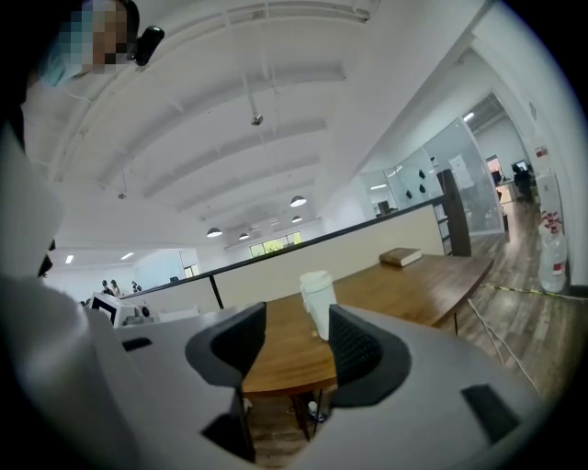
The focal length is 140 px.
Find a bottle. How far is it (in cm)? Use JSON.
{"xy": [319, 302], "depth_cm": 31.3}
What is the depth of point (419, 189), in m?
2.835
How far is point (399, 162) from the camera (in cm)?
312.5
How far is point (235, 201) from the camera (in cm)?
485.6
